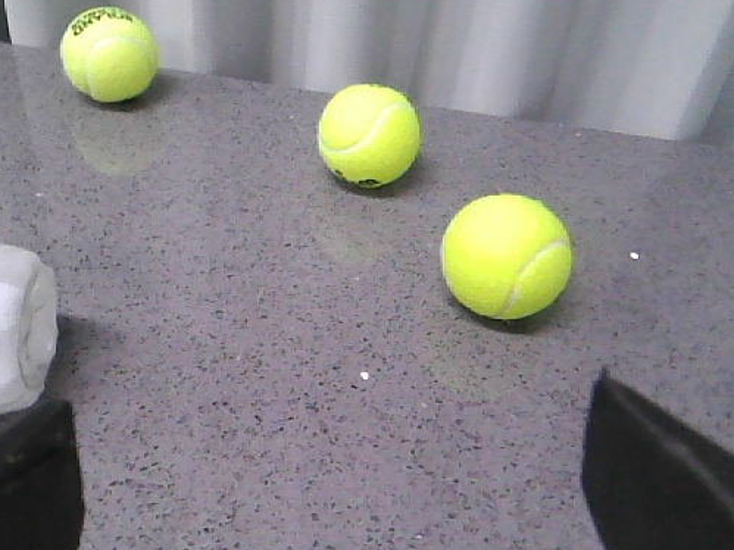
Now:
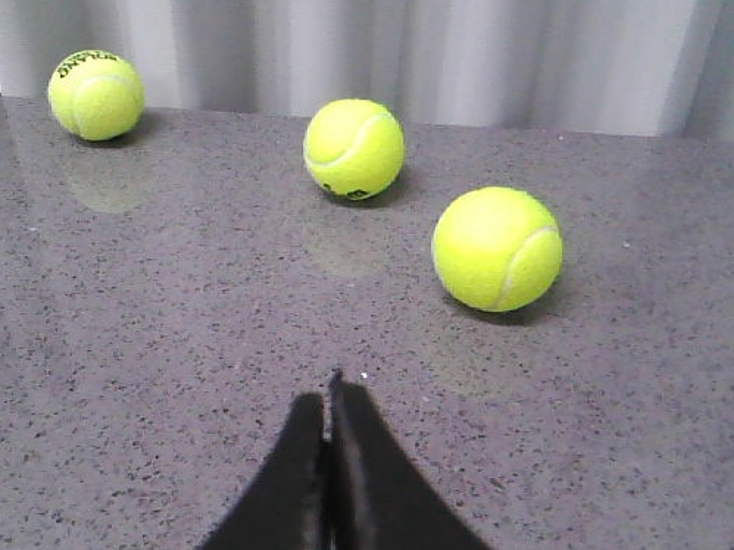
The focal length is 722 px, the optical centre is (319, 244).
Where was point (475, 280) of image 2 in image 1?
[482, 288]
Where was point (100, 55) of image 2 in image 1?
[116, 13]
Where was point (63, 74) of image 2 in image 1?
[77, 31]
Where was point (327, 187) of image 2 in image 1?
[338, 173]
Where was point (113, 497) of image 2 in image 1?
[111, 487]
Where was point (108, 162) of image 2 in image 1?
[117, 126]
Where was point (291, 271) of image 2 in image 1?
[297, 259]
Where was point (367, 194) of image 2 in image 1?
[378, 183]
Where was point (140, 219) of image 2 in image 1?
[148, 192]
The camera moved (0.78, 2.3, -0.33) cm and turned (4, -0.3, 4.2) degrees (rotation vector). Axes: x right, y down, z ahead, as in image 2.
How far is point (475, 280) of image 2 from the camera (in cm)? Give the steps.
In image 1: (482, 288)
Lens distortion: small
With the camera's turn undone = (482, 288) rotated by (-4, 0.3, -4.2) degrees = (492, 327)
Disparity in y = 327 - 280 = 47 px
Pixels from centre = 327 - 244 = 83 px
Depth = (focal length · move down - pixels from centre · move ahead) / disparity = (722 · 2.3 - 83 · (-0.33)) / 47 = (1660.6 - (-27.39)) / 47 = 1687.99 / 47 = 35.9 cm
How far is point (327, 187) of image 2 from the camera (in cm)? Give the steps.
In image 1: (338, 173)
Lens distortion: small
With the camera's turn undone = (338, 173) rotated by (-4, 0.3, -4.2) degrees = (338, 222)
Disparity in y = 222 - 187 = 35 px
Pixels from centre = 222 - 244 = -22 px
Depth = (focal length · move down - pixels from centre · move ahead) / disparity = (722 · 2.3 - (-22) · (-0.33)) / 35 = (1660.6 - 7.26) / 35 = 1653.34 / 35 = 47.2 cm
